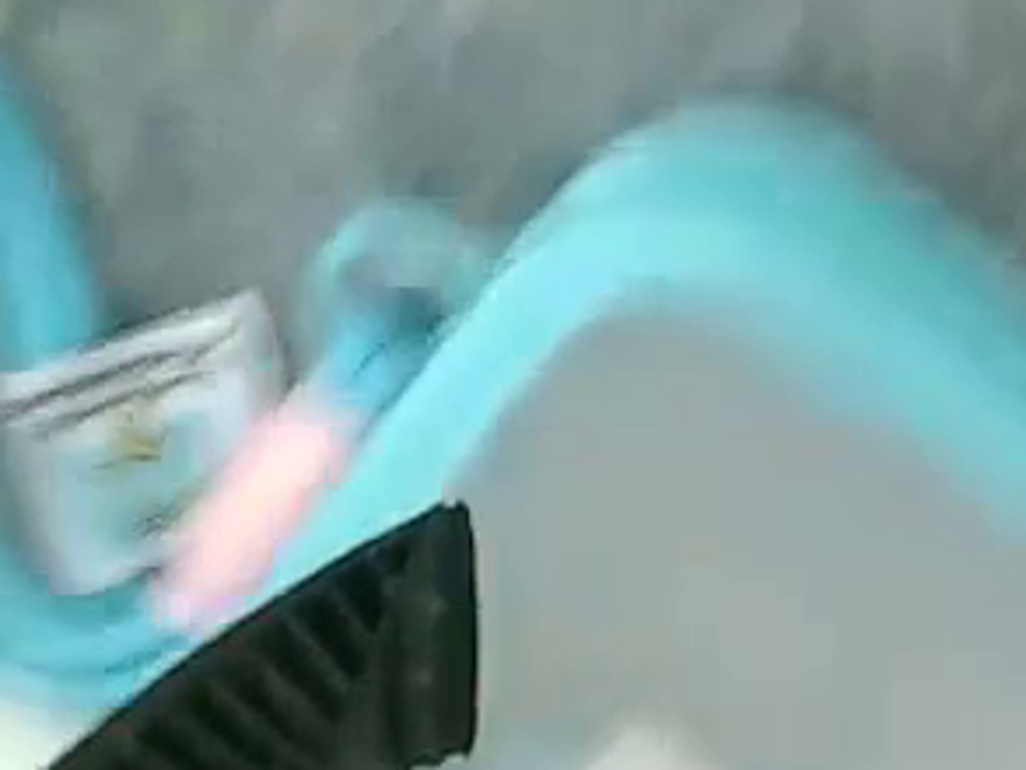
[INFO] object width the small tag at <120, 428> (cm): 3.1
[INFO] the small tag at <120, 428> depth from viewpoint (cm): 18.4
